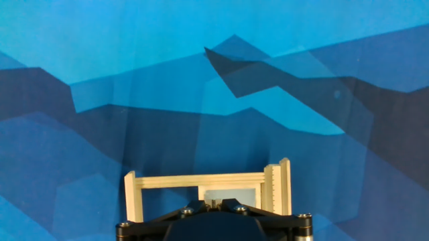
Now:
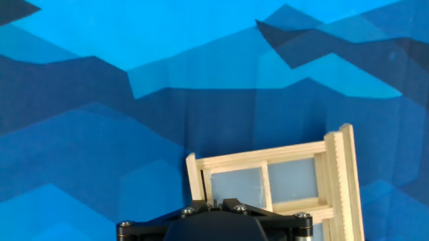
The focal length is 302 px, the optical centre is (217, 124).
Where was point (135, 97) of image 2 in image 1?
[77, 111]
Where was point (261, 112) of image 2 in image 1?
[204, 137]
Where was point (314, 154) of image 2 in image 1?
[253, 184]
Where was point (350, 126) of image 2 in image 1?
[288, 161]
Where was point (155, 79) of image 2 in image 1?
[98, 95]
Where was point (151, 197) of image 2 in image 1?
[85, 211]
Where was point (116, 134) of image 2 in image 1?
[55, 145]
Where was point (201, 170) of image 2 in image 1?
[140, 189]
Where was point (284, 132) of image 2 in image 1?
[225, 159]
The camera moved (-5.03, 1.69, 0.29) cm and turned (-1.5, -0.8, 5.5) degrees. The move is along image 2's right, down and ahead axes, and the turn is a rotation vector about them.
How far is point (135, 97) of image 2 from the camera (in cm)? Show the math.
Match in image 1: (77, 111)
Lens distortion: small
Without the rotation = (77, 111) rotated by (1.5, 0.8, -5.5) degrees = (81, 116)
Parallax in x = 81 - 135 = -54 px
Pixels from centre = 81 - 217 = -136 px
Depth = (focal length · move right - pixels from centre · move ahead) / parallax = (302 · (-5.03) - (-136) · 0.29) / (-54) = (-1519.06 - (-39.44)) / (-54) = -1479.62 / (-54) = 27.4 cm
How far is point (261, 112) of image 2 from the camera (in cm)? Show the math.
Match in image 1: (204, 137)
Lens distortion: small
Without the rotation = (204, 137) rotated by (1.5, 0.8, -5.5) degrees = (209, 130)
Parallax in x = 209 - 261 = -52 px
Pixels from centre = 209 - 217 = -8 px
Depth = (focal length · move right - pixels from centre · move ahead) / parallax = (302 · (-5.03) - (-8) · 0.29) / (-52) = (-1519.06 - (-2.32)) / (-52) = -1516.74 / (-52) = 29.2 cm
